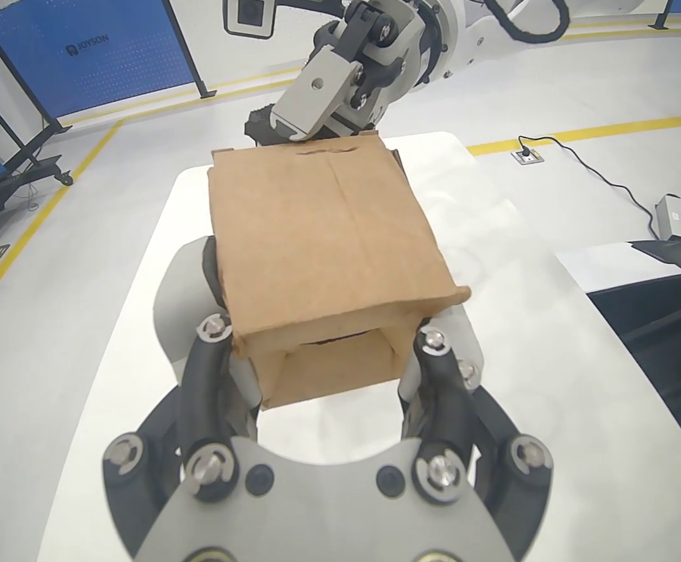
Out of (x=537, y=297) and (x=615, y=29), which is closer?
(x=537, y=297)

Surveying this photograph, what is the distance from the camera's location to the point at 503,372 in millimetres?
321

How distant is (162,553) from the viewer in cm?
5.0

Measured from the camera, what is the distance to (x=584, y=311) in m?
0.357

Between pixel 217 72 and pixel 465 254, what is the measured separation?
3.101 m

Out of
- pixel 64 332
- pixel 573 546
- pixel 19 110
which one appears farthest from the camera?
pixel 19 110

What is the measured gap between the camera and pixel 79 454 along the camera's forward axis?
29.6cm

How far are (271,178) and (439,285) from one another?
0.234ft

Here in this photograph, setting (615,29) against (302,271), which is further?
(615,29)

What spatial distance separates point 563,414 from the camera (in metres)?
0.291

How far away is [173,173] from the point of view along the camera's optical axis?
1.842 metres

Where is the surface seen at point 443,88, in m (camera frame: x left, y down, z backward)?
(-0.748, -1.395, -2.142)

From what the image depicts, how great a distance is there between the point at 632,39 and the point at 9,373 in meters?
4.757

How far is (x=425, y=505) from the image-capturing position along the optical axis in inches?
2.27

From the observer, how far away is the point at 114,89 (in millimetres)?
2531

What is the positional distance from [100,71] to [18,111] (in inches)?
32.12

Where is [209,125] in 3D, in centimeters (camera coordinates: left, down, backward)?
(100.0, -118.5, -221.9)
